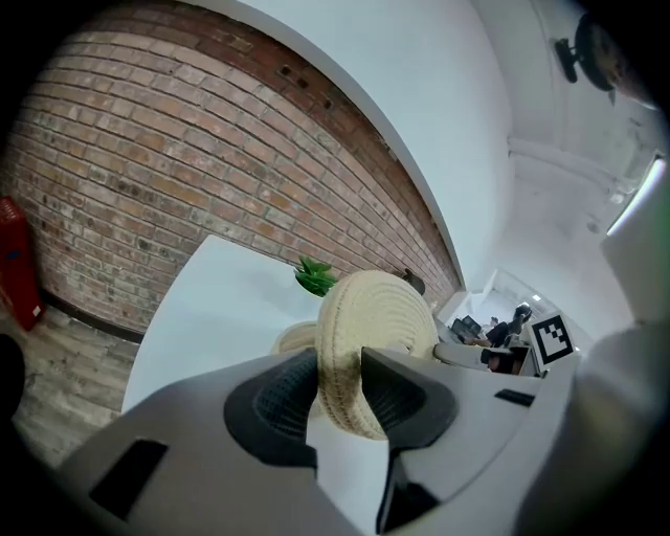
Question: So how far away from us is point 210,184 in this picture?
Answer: ~41.2 cm

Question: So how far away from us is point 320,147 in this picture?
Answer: ~51.5 cm

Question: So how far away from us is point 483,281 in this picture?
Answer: ~212.7 cm

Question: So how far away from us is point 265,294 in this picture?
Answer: ~41.8 cm

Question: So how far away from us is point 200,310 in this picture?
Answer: ~24.5 cm

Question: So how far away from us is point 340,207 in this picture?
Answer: ~68.8 cm

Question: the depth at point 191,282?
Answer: ~27.7 cm

